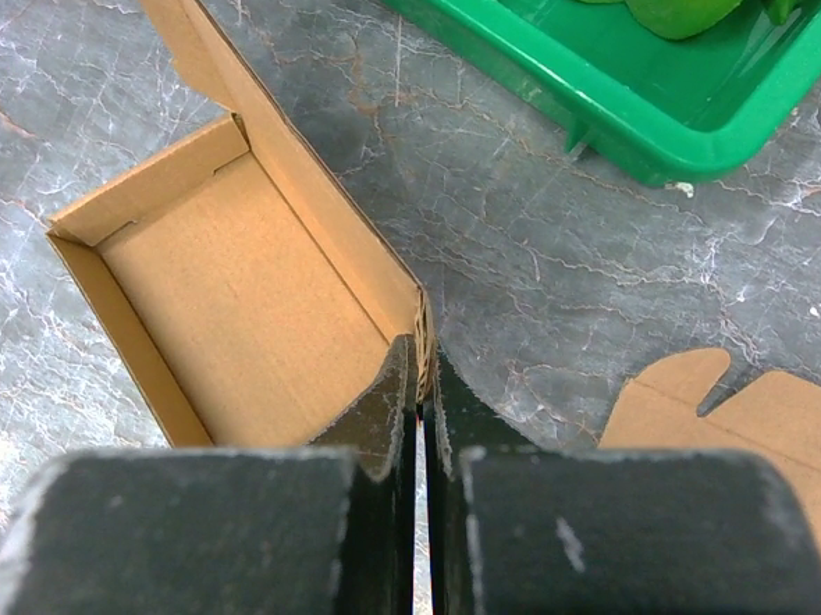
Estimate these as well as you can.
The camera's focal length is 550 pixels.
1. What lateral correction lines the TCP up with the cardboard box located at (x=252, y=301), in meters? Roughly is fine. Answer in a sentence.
The left-right offset of the cardboard box located at (x=252, y=301) with respect to the end effector is 0.07 meters to the left.
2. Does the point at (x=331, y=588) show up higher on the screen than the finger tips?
No.
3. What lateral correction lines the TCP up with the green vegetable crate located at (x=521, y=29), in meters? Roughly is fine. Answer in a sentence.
The left-right offset of the green vegetable crate located at (x=521, y=29) with respect to the end effector is 0.03 meters to the right.
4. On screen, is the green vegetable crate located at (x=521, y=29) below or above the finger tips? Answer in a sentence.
In the 2D image, the green vegetable crate located at (x=521, y=29) is above the finger tips.
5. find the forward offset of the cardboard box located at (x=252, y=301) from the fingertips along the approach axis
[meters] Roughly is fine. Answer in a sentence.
Along the tool axis, the cardboard box located at (x=252, y=301) sits beyond the tool tip by 0.05 meters.
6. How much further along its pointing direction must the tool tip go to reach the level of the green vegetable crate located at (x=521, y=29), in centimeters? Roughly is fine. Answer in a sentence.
Ignoring sideways offset, the green vegetable crate located at (x=521, y=29) is ahead of the fingertips along the gripper's pointing direction by 8 centimeters.
